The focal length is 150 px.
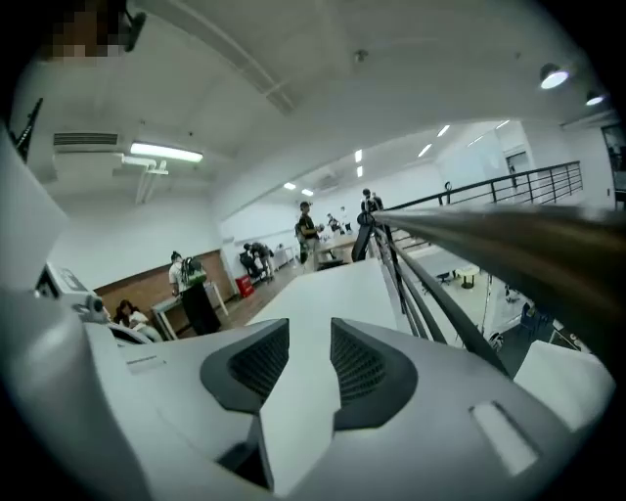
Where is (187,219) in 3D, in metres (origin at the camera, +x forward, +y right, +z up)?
(2.901, -3.049, 0.701)

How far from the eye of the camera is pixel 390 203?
5.235m

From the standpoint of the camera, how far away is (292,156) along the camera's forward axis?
2.606m

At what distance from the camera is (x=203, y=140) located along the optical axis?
2.035 meters

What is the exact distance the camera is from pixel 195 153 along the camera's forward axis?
175.3 centimetres

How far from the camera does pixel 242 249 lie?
13.936ft

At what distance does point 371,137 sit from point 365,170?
9.821 ft

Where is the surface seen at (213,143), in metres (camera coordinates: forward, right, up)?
(2.243, -1.991, 2.105)

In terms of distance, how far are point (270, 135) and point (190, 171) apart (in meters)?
2.063

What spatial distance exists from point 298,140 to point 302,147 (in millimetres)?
170

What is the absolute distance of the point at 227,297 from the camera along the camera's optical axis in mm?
3581

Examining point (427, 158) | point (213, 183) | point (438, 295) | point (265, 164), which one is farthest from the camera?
point (427, 158)

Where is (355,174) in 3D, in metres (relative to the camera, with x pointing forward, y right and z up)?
(4.967, 1.540, 2.709)

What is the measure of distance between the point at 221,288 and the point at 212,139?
348.1 cm

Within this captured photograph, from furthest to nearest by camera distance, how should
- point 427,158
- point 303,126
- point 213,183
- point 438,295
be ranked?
1. point 427,158
2. point 213,183
3. point 303,126
4. point 438,295

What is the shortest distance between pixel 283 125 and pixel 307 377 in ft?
11.663

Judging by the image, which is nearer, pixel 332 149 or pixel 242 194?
pixel 332 149

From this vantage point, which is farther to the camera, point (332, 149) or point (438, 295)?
point (332, 149)

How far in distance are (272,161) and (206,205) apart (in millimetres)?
2227

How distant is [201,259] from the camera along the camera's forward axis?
123.03 inches

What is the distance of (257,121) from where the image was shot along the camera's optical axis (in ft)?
7.253

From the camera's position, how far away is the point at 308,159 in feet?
8.370

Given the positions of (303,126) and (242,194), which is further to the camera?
(242,194)
